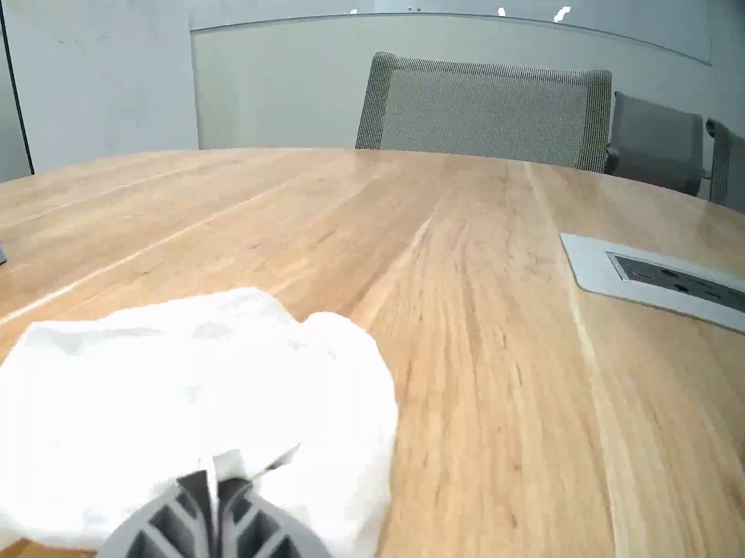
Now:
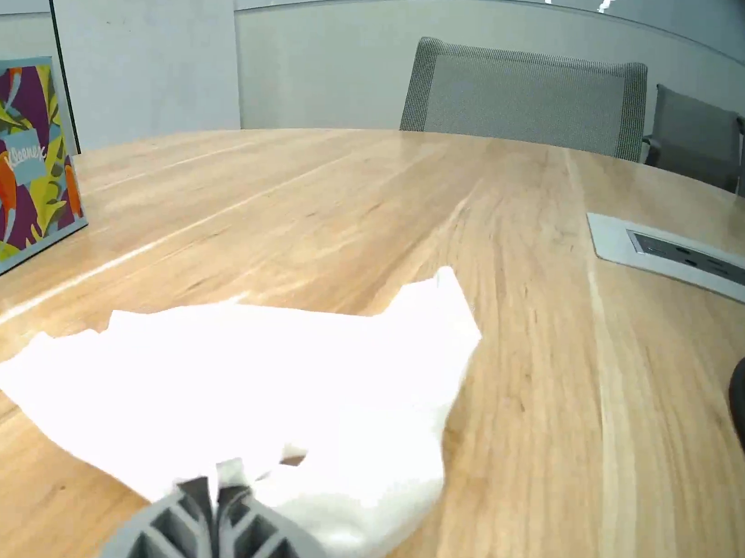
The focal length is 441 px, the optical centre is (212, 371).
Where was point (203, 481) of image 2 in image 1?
moved
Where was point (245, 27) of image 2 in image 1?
[201, 47]
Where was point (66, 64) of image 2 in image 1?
[18, 85]
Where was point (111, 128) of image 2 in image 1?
[66, 149]
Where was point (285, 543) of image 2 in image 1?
on the gripper
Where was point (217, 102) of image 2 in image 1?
[174, 122]
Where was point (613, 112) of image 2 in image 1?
[575, 122]
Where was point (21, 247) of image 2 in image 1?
out of view
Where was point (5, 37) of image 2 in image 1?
out of view
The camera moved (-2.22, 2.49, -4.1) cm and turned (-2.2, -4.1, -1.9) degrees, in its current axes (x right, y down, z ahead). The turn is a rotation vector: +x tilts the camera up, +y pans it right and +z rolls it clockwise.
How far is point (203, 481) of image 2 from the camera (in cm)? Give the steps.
Match in image 1: it moved, so can't triangulate
Depth by eye ≈ 11.4 cm
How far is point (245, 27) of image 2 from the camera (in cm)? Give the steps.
Match in image 1: (201, 47)
Lens distortion: too large to triangulate
Depth by eye ≈ 245.7 cm
